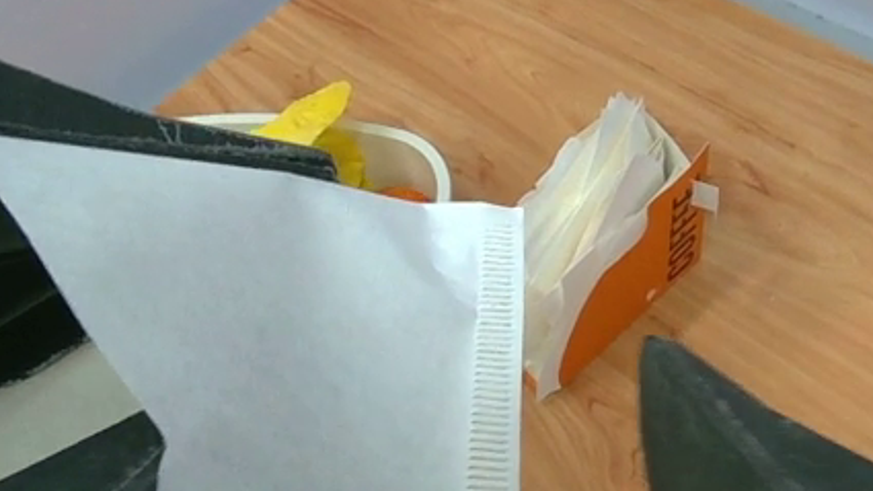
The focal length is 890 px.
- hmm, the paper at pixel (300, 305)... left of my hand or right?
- Left, judging by the image.
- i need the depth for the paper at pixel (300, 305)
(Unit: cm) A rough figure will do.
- 13 cm from the camera.
